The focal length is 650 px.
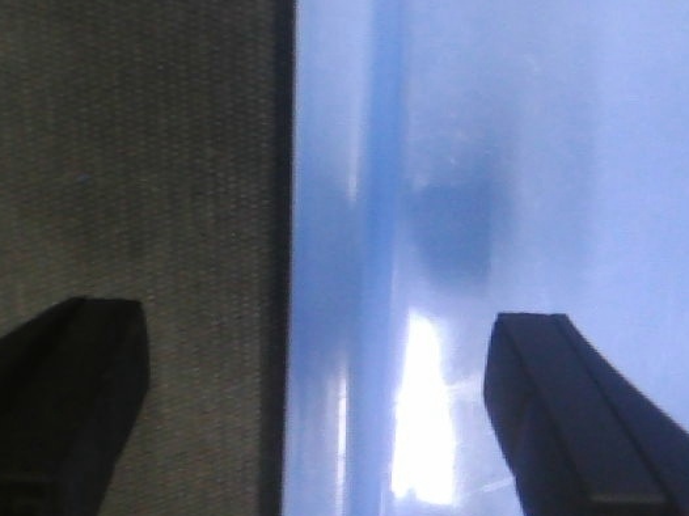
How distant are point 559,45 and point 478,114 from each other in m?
0.024

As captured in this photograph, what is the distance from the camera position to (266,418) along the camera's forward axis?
0.551ft

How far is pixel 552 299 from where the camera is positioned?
0.163 meters

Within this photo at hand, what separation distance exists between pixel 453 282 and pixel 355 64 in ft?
0.198

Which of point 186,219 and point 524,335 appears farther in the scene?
point 186,219

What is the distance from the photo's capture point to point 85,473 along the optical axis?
0.286ft

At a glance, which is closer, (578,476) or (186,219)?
(578,476)

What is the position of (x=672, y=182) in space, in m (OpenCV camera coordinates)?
(0.079, -0.019, 0.162)

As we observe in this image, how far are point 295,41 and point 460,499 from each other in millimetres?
122

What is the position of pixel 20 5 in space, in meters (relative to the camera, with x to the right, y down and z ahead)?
(-0.076, -0.059, 0.146)

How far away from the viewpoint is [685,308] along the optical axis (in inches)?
6.57

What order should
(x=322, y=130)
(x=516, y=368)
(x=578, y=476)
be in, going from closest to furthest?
(x=578, y=476)
(x=516, y=368)
(x=322, y=130)

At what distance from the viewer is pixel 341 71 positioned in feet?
0.438

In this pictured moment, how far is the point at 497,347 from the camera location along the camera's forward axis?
0.114 metres

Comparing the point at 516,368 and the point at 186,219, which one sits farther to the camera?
the point at 186,219

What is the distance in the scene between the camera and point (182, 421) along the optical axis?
0.167m

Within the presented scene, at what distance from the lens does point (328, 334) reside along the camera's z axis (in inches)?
6.00

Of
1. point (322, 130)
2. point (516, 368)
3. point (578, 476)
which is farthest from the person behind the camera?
point (322, 130)

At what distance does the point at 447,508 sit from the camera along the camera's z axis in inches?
6.90

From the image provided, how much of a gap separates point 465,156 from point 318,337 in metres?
0.056

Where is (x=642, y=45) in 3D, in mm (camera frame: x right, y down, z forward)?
(70, -50, 154)

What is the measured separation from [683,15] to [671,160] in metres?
0.034

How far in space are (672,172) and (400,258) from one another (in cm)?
6.9
